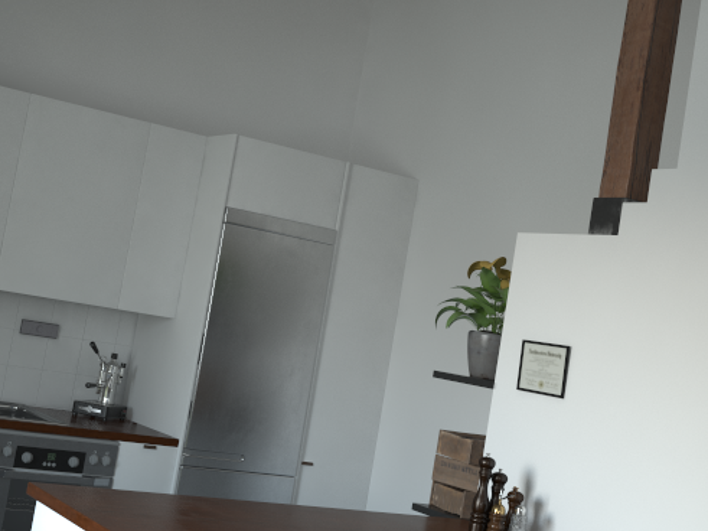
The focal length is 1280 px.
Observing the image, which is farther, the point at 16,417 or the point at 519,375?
the point at 16,417

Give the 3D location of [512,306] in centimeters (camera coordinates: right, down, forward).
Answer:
(59, 15, 476)

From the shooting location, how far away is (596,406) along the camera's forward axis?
4306mm

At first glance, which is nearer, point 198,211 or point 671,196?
point 671,196

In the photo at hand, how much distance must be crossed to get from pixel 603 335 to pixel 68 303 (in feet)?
10.1

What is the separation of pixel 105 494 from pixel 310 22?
3.78 meters

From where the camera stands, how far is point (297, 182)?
6.20 m

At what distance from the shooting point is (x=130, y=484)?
582 cm

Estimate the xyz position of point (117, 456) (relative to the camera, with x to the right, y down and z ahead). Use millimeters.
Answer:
(-1065, 859, 5778)

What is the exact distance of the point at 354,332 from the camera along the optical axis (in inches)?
252

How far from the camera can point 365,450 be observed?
6.48m

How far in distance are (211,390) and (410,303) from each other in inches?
44.7

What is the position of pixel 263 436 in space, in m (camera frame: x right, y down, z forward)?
(-0.43, 0.81, 6.13)

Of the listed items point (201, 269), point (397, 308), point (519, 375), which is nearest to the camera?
point (519, 375)

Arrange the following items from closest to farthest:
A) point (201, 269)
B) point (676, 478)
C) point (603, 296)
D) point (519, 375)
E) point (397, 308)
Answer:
1. point (676, 478)
2. point (603, 296)
3. point (519, 375)
4. point (201, 269)
5. point (397, 308)

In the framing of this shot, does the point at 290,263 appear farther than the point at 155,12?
No

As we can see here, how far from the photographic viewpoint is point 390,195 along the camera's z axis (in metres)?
6.49

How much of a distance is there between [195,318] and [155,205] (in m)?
0.59

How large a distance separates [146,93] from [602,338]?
3.15m

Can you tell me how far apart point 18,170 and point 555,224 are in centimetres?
243

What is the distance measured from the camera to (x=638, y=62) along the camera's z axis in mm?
4453

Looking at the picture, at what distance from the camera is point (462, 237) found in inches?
244

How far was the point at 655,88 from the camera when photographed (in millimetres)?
4457
